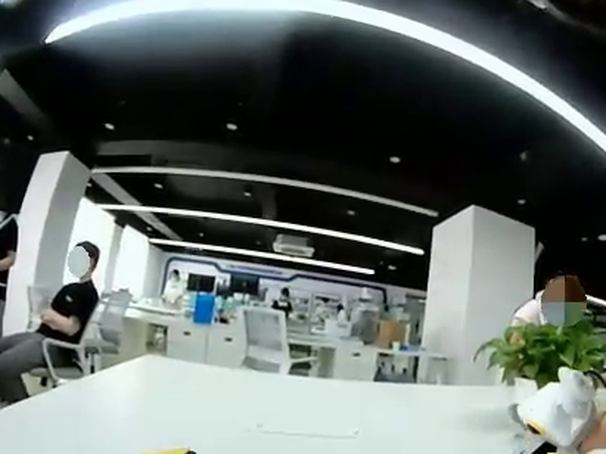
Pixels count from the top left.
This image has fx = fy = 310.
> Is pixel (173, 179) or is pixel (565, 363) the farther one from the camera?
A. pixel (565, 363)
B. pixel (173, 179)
B.
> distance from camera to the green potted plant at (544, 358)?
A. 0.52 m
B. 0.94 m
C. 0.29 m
A.
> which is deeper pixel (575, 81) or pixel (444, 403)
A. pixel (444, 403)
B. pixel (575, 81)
B.
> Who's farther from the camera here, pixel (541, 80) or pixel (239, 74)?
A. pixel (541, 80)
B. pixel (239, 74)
B.
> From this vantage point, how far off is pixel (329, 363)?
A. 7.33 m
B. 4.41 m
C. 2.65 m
C.
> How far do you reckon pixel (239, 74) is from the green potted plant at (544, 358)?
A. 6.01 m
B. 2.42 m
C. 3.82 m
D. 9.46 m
B.
